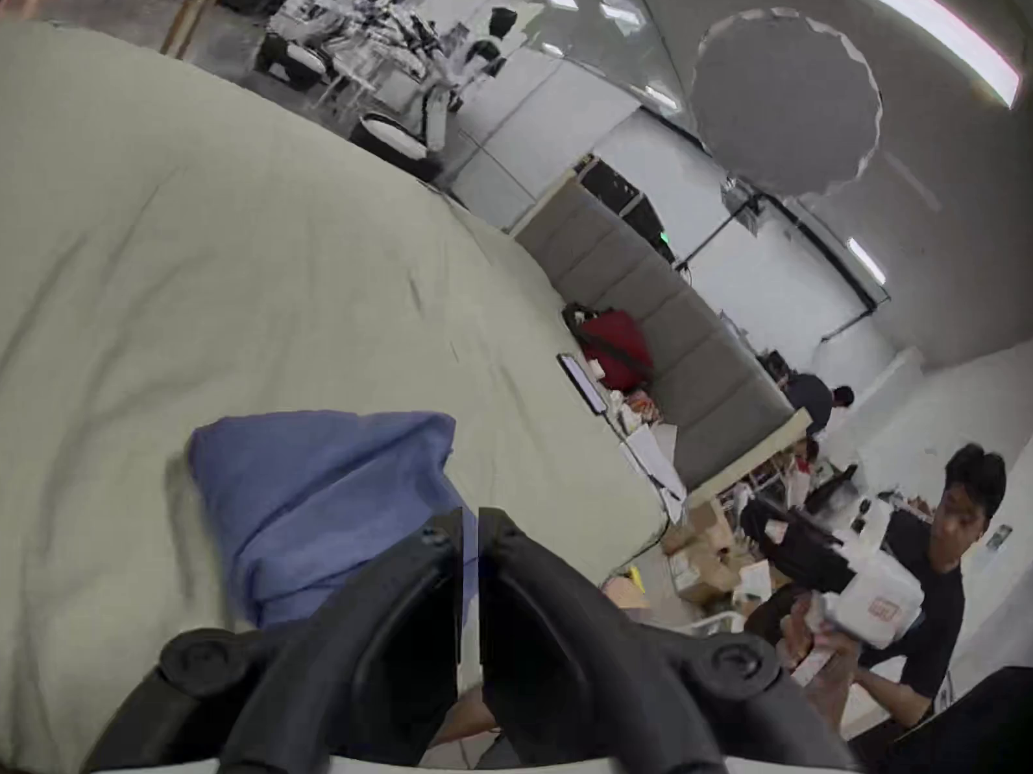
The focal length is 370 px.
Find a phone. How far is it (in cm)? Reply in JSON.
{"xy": [571, 365], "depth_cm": 82.6}
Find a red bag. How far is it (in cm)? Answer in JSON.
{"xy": [610, 337], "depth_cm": 95.9}
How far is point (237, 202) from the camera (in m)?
0.371
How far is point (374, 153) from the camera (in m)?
2.195
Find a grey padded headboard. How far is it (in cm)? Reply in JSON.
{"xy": [714, 389], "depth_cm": 85.1}
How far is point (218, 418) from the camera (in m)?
0.211
